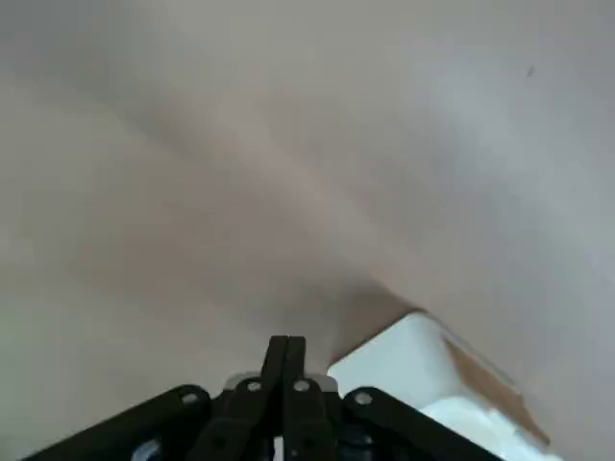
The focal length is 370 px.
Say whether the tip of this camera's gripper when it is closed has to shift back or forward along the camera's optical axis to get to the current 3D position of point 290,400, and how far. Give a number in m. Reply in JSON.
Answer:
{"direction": "back", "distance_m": 0.054}

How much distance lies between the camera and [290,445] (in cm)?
7.7

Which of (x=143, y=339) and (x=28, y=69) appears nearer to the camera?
(x=28, y=69)

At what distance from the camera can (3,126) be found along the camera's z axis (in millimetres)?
264

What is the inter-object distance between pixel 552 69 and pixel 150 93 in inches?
10.70

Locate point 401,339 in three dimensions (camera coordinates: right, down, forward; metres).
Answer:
(0.086, 0.097, 0.346)

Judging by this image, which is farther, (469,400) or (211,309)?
(211,309)

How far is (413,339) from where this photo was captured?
1.101 feet

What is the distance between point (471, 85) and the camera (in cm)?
25.3

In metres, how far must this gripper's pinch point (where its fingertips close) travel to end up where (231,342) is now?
0.251

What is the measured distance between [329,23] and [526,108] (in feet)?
0.492

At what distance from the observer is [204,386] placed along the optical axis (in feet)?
1.403

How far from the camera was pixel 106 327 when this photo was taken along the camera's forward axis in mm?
374

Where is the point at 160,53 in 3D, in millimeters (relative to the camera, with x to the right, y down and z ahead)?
(-96, -119, 240)

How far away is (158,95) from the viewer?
0.254 m

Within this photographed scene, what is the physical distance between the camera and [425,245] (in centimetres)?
32.4

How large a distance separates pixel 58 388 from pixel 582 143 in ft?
1.875

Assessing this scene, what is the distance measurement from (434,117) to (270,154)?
12.1 cm

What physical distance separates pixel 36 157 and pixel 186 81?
0.437 feet

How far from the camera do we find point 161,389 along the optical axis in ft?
1.410

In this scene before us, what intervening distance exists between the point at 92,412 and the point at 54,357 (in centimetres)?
10.2

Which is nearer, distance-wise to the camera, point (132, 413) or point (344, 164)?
point (132, 413)

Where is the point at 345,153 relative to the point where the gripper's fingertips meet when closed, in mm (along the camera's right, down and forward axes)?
(35, -112, 122)

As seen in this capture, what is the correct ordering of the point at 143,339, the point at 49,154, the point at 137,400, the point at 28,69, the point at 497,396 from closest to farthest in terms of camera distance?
the point at 28,69
the point at 49,154
the point at 497,396
the point at 143,339
the point at 137,400

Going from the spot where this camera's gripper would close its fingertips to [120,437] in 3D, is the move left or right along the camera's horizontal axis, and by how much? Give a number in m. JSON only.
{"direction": "left", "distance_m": 0.036}

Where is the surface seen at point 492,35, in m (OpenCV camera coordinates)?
(0.117, -0.129, 0.236)

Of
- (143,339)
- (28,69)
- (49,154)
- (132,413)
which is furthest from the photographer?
(143,339)
